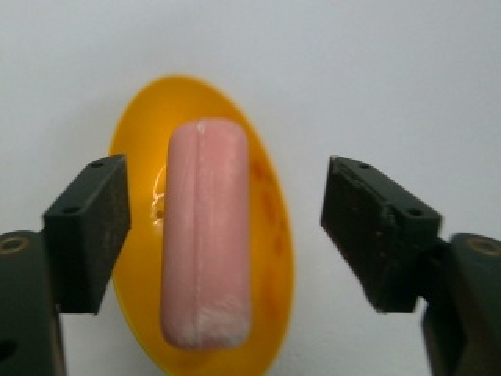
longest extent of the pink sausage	0.074 m.
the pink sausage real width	0.028 m.
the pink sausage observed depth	0.106 m.
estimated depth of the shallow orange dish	0.142 m.
